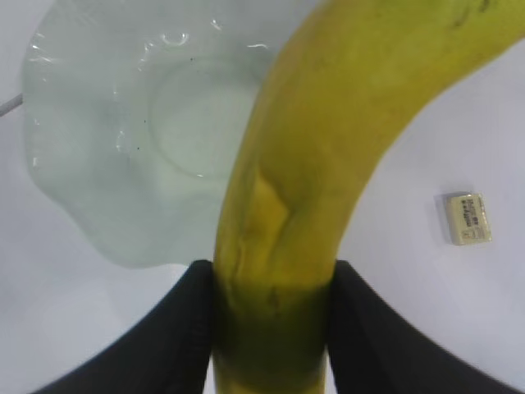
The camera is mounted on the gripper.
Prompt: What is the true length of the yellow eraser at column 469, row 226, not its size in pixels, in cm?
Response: 3.2 cm

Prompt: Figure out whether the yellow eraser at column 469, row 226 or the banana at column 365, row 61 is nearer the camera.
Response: the banana

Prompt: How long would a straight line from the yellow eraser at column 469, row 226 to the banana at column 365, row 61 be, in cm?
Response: 22.4 cm

